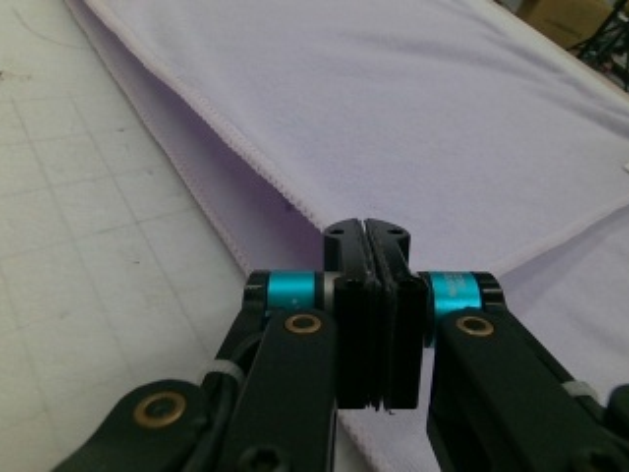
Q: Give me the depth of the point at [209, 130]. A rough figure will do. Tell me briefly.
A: 7 inches, roughly.
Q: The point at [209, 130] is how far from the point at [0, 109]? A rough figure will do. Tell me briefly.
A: Around 3 inches, point to point.
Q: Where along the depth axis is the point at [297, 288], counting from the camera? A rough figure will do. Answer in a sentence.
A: That's 3 inches.
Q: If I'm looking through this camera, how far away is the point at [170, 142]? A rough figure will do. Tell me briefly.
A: Looks like 7 inches.
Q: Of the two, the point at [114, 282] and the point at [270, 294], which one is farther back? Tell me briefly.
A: The point at [114, 282], I'd say.
